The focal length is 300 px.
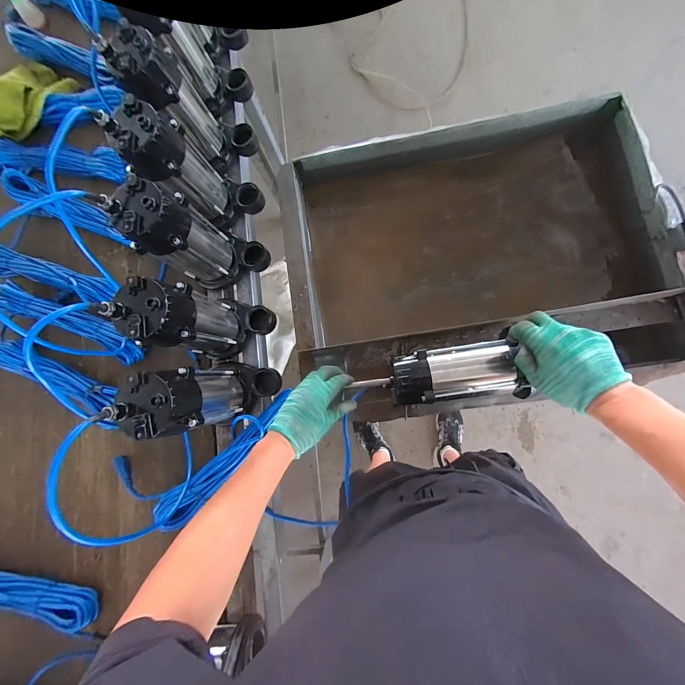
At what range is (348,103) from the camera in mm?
1525

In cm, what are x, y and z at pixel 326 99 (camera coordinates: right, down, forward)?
(-8.3, -124.3, 153.1)

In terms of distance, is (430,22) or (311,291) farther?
(430,22)

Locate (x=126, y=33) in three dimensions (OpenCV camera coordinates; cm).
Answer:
(-33.6, -48.2, 46.7)

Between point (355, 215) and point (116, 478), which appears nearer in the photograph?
point (116, 478)

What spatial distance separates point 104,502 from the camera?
63.4 cm

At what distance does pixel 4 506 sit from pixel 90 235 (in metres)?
0.636

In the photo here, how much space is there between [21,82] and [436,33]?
1.916 meters

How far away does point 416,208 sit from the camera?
0.770 metres

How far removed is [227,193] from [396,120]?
1.306 meters

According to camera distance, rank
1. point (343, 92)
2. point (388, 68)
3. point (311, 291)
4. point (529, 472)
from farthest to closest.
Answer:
point (388, 68) > point (343, 92) > point (529, 472) > point (311, 291)

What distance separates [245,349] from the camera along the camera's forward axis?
62.0 centimetres

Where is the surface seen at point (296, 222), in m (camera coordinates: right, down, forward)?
(-0.101, -0.260, 0.651)

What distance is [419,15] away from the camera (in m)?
1.656

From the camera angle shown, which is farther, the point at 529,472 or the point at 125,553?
the point at 529,472

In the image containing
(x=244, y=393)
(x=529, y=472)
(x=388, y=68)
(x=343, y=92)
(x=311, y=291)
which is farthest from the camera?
(x=388, y=68)

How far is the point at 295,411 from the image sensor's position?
45.7 cm

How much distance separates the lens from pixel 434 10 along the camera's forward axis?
164.7cm

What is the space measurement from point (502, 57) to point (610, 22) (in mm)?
433

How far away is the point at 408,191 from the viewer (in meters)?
0.762

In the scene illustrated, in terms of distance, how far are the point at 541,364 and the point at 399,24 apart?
220.9 centimetres

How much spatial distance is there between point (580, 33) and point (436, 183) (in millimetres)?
1502

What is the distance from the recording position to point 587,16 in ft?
4.608
